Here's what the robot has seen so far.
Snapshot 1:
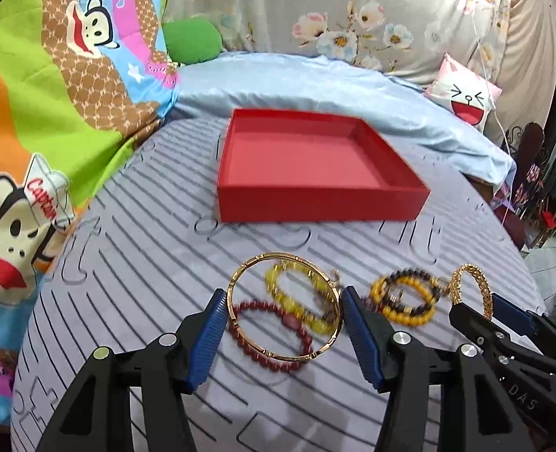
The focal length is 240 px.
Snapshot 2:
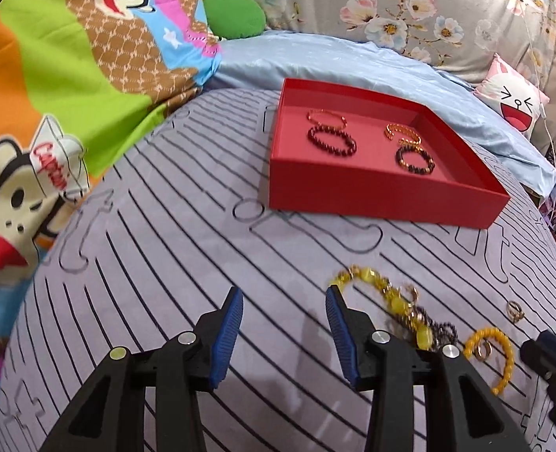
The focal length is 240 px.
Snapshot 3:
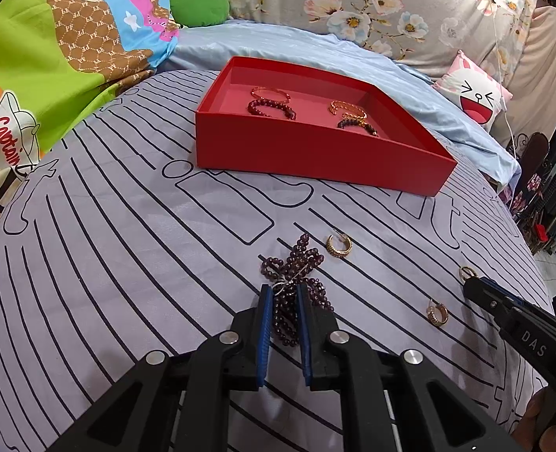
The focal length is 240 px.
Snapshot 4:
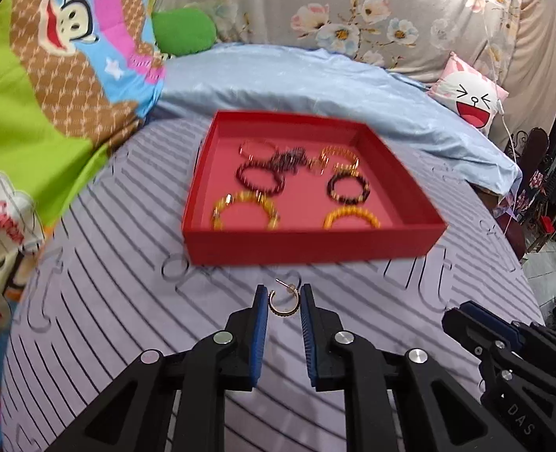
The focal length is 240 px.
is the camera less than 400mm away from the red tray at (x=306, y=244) Yes
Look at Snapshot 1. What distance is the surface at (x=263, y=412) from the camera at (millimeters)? 130mm
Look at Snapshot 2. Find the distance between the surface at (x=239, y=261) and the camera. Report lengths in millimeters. 163mm
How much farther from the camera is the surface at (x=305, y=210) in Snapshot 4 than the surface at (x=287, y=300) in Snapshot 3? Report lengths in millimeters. 140mm
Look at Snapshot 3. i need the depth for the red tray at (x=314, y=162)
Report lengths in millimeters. 184mm
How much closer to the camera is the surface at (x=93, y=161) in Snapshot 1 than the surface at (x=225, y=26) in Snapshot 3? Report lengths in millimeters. 464mm
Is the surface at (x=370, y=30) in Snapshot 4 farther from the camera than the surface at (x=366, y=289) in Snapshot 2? Yes
